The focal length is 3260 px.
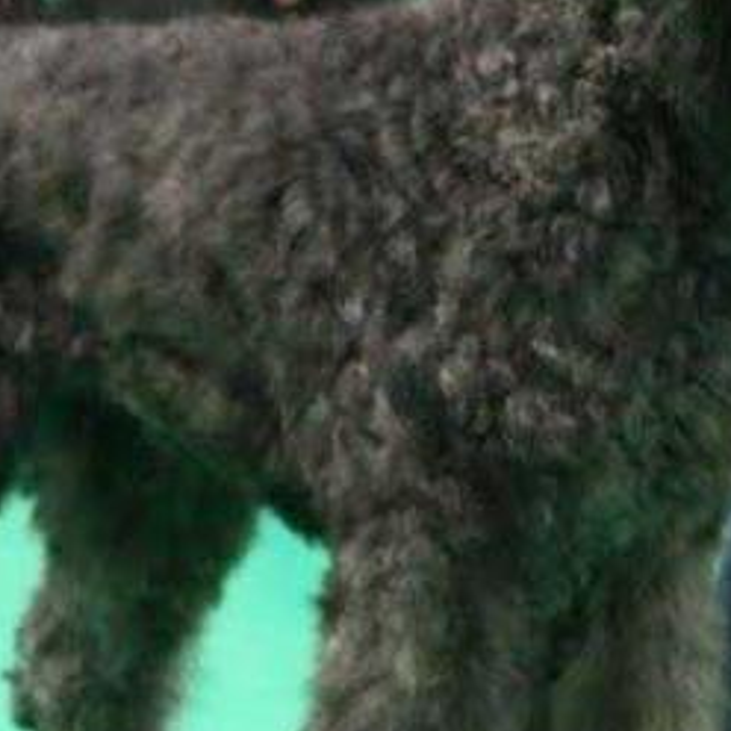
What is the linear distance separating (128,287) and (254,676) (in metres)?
1.30

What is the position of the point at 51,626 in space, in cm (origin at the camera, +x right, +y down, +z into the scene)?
(-28, 23, 286)

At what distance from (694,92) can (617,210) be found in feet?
0.35

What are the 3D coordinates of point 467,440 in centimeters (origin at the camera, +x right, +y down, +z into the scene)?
(7, 5, 227)

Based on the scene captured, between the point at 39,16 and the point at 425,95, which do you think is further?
the point at 39,16

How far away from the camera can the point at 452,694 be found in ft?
7.46

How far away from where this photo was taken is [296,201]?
7.76 ft

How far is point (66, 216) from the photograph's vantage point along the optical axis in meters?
2.51

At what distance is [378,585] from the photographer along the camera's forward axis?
2.29 meters

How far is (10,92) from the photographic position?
2.56 metres

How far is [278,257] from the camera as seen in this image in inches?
93.4

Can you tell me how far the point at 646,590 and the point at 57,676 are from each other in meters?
0.70

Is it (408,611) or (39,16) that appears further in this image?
(39,16)

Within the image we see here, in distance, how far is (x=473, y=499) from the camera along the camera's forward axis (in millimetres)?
2276

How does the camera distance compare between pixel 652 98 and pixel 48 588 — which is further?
pixel 48 588

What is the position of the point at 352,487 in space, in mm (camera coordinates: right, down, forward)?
(-9, 87, 2318)

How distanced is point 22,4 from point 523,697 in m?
0.80

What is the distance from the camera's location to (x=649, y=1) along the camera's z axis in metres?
2.24

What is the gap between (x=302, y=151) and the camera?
237 cm

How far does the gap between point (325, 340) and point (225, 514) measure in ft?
1.60

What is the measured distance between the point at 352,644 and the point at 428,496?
0.40 ft
